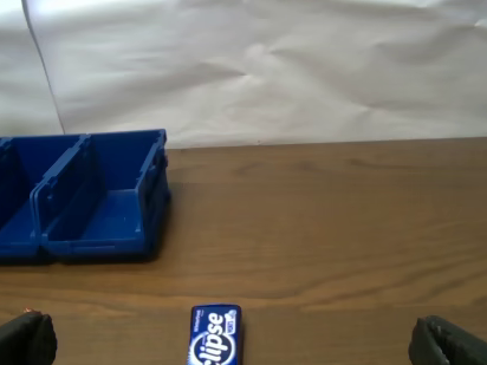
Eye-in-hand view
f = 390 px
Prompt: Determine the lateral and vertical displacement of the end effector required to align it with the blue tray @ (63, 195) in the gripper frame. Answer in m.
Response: Shift 0.180 metres to the left and 0.111 metres down.

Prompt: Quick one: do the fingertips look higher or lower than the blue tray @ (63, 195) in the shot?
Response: The fingertips are lower in the shot.

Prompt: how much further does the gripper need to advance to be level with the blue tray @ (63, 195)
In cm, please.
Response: Approx. 27.0 centimetres.

